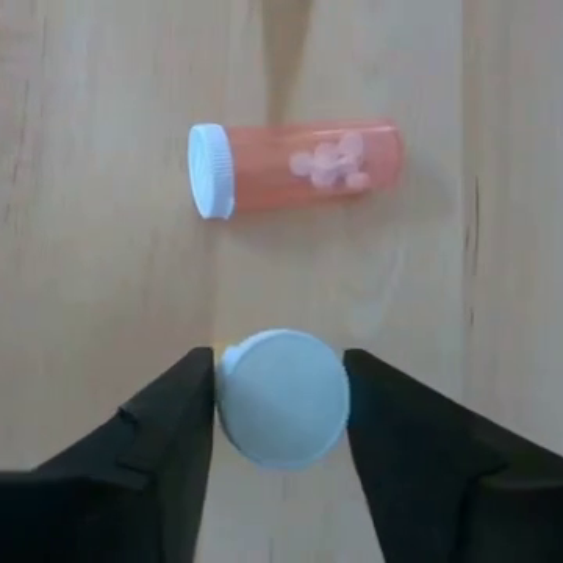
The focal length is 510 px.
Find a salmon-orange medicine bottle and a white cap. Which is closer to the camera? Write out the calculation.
Salmon-orange medicine bottle: pixel (288, 164), depth ≈ 16.3 cm
White cap: pixel (280, 372), depth ≈ 9.3 cm
Depths: 9.3 < 16.3
Closer to the camera: white cap
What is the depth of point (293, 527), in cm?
16.1
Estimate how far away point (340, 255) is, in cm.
17.2
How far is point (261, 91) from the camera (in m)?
0.171
